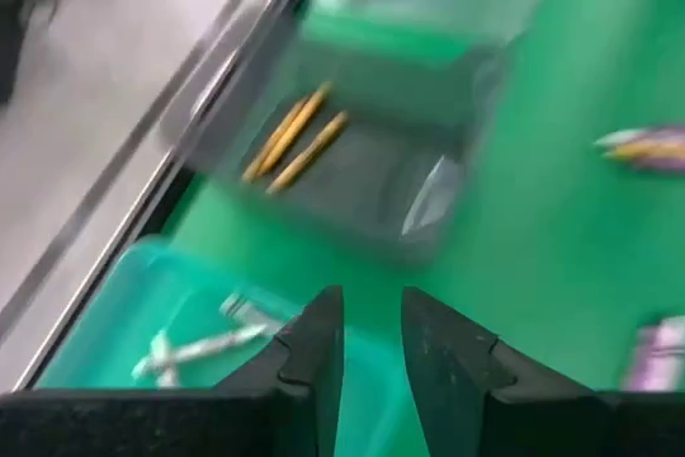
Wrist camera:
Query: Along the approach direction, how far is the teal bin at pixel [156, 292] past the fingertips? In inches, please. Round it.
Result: Approx. 6 inches
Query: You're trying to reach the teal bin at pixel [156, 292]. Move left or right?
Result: Left
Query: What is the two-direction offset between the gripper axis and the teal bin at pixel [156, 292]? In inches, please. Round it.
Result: 5 inches to the left, 3 inches down
